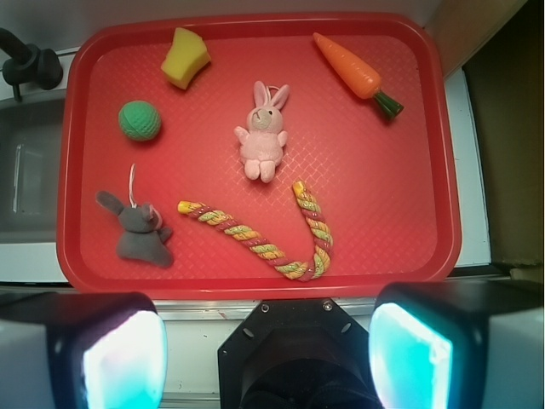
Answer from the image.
The breadth of the green ball at pixel (140, 120) is about 42 millimeters.
Looking through the camera, the red tray at pixel (401, 169) is about 296 millimeters away.
The camera is separated from the yellow sponge at pixel (186, 59) by 293 millimeters.
The distance separating the green ball at pixel (140, 120) and the yellow sponge at pixel (186, 59) is roughly 83 millimeters.
The distance from the camera to the green ball at pixel (140, 120) is 279 millimeters.
